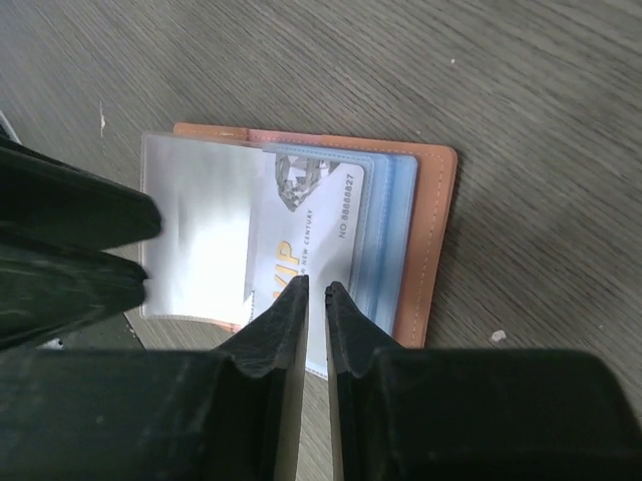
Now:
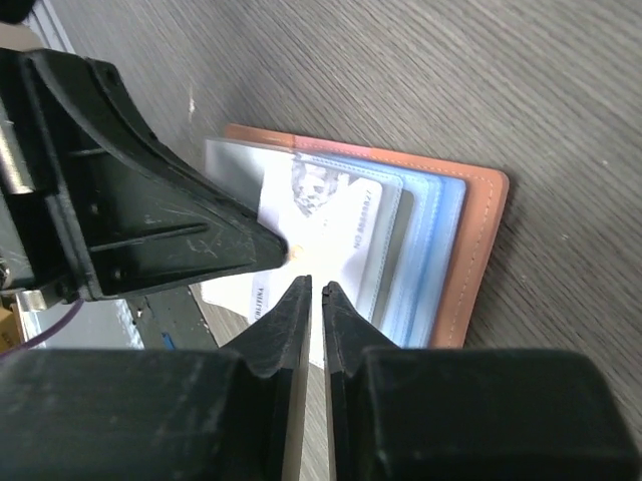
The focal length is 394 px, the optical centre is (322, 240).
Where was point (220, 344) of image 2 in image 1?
[146, 346]
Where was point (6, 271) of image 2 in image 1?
out of view
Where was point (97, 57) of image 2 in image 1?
[6, 82]
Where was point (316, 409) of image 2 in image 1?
hidden
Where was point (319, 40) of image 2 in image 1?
[206, 53]
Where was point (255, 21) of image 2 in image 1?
[152, 40]
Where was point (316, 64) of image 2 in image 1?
[206, 74]
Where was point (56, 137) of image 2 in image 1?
out of view
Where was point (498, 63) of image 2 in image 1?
[339, 62]
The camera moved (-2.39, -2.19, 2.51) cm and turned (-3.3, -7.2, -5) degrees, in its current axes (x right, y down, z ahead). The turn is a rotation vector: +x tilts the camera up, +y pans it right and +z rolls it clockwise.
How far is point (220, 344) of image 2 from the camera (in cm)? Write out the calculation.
In image 1: (146, 346)
Lens distortion: small
With the camera's turn undone = (146, 346) rotated by (3.3, 7.2, 5) degrees = (197, 305)
Parallax in y = 305 - 344 = -39 px
Pixels from centre = 305 - 240 = 65 px
Depth = (focal length * move down - pixels from centre * move ahead) / parallax = (394 * (-2.19) - 65 * 2.51) / (-39) = (-862.86 - 163.15) / (-39) = -1026.01 / (-39) = 26.3 cm
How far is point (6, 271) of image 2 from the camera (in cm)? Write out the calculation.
In image 1: out of view, so can't triangulate
Estimated depth: about 15.2 cm
